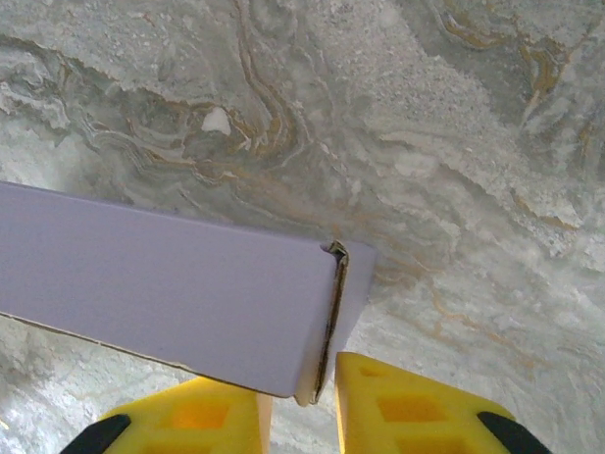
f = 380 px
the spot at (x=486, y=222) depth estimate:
8.6 inches
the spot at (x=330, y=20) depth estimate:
9.6 inches
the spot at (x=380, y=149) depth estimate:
9.2 inches
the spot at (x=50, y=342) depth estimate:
11.3 inches
